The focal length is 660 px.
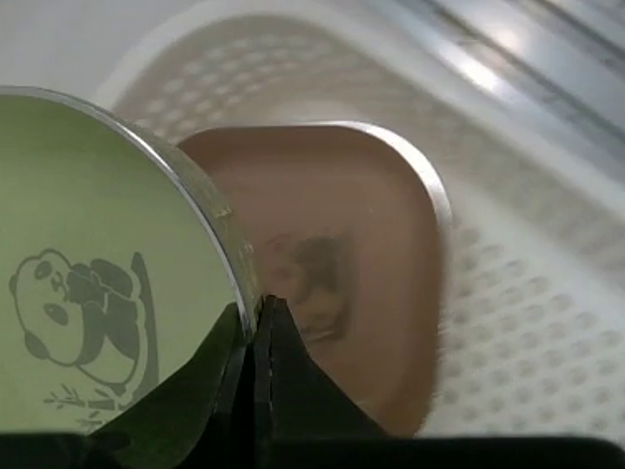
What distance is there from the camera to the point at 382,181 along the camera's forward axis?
28.8 centimetres

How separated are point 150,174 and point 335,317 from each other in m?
0.155

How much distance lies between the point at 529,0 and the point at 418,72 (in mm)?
126

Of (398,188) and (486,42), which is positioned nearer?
(398,188)

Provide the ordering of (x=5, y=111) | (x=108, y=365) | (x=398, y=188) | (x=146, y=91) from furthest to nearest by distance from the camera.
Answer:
(x=398, y=188) → (x=146, y=91) → (x=108, y=365) → (x=5, y=111)

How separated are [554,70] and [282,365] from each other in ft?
0.854

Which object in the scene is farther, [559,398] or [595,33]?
[595,33]

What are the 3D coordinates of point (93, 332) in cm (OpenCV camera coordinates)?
(-6.1, 2.7, 18.0)

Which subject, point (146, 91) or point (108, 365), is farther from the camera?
point (146, 91)

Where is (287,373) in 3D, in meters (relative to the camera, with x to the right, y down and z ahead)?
(-0.004, 0.021, 0.098)

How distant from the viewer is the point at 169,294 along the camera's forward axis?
16.8 cm

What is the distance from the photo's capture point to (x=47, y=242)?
0.177 metres

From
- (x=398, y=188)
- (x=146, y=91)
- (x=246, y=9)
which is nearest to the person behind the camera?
(x=246, y=9)

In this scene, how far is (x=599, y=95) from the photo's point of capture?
0.306 meters

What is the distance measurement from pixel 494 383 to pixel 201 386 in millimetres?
224

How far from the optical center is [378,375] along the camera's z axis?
28.9 cm

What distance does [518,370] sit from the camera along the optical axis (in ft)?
0.944

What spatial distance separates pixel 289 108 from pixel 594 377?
0.181m

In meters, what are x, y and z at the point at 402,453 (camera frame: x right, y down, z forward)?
(0.004, 0.011, 0.033)

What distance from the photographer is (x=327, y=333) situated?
0.297 meters

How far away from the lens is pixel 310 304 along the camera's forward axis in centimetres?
30.0

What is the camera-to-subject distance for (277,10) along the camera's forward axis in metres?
0.241

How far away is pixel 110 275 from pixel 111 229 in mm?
13
